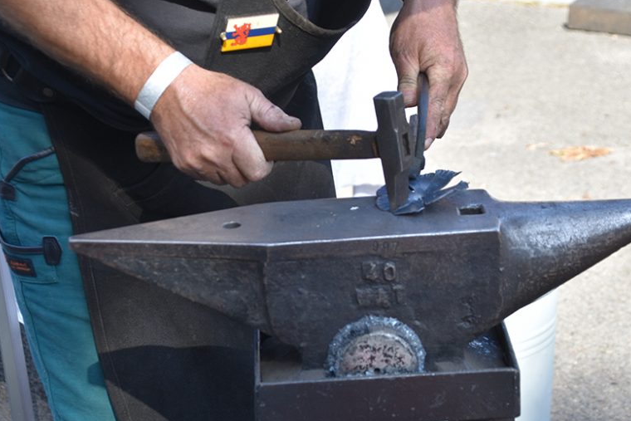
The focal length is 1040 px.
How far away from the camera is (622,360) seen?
10.5 ft

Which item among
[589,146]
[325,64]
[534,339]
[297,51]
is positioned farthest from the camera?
[589,146]

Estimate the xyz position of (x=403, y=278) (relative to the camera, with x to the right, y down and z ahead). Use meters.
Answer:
(0.12, 0.09, 1.40)

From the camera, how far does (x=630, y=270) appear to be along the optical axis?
3.72m

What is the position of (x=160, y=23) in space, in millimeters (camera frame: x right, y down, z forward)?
(-241, -291, 1616)

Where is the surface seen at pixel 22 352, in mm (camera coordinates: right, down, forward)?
(-761, 369, 2711)

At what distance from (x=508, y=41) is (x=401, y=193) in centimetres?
512

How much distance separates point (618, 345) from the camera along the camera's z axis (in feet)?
10.8

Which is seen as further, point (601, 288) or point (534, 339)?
point (601, 288)

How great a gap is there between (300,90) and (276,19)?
1.17ft

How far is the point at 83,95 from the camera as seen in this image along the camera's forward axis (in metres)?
1.65

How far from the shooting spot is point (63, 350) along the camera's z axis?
1.83 metres

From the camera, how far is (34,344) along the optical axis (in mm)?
1873

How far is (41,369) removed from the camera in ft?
6.14

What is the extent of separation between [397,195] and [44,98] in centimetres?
62

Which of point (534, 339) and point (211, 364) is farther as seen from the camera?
point (534, 339)

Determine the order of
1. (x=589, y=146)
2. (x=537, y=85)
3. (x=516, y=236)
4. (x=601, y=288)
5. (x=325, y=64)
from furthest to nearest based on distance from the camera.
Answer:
(x=537, y=85), (x=589, y=146), (x=601, y=288), (x=325, y=64), (x=516, y=236)

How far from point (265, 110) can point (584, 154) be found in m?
3.44

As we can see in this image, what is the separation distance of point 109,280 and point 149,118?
15.1 inches

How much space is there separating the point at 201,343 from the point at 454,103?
63cm

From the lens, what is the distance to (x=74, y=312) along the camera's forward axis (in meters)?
1.80

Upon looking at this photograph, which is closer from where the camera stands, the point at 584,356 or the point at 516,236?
the point at 516,236

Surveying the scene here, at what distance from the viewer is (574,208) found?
4.75 feet
